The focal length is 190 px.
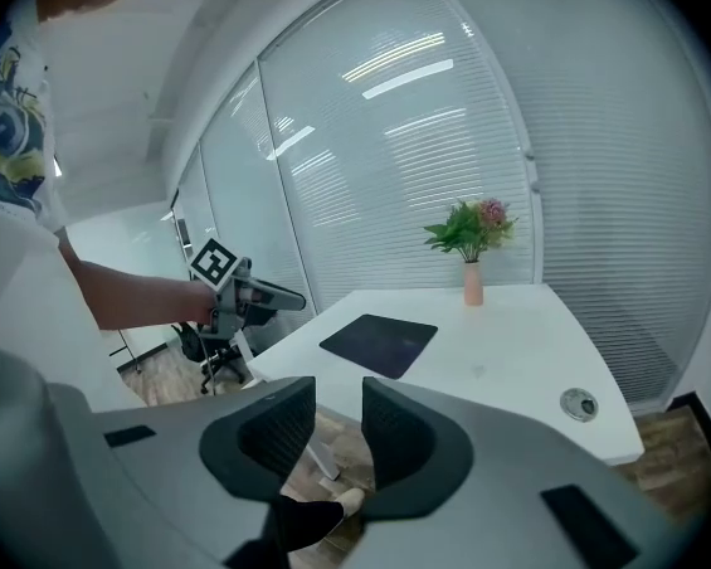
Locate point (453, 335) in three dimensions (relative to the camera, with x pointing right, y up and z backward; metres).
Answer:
(0.238, -0.123, -0.428)

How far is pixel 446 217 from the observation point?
2.145 ft

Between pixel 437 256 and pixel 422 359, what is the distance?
18.51 inches

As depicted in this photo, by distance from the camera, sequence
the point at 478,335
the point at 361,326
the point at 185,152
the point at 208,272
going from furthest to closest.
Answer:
the point at 185,152 > the point at 361,326 > the point at 478,335 > the point at 208,272

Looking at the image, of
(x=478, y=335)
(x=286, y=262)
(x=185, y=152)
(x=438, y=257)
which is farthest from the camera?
(x=185, y=152)

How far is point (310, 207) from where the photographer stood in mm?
943

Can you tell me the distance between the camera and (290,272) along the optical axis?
1195 mm

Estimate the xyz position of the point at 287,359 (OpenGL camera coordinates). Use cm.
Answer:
(-18.3, -20.4, -47.7)

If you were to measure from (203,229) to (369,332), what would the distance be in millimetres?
2312

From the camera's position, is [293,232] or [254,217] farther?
[254,217]

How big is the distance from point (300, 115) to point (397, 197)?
0.700 m

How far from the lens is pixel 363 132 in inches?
26.71

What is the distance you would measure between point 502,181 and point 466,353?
1.897 ft

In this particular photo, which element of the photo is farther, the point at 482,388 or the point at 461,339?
the point at 461,339

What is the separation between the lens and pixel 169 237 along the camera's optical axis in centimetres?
259.4

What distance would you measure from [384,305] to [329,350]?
29.5cm

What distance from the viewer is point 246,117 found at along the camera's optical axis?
0.941 meters

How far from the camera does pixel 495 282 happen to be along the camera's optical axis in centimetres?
62.9

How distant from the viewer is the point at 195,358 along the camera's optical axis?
1278 mm

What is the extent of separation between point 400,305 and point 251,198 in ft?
4.039

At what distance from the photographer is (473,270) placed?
0.511m

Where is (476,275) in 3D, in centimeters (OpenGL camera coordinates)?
(35.6, 2.7, -51.2)

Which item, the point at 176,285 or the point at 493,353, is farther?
the point at 493,353
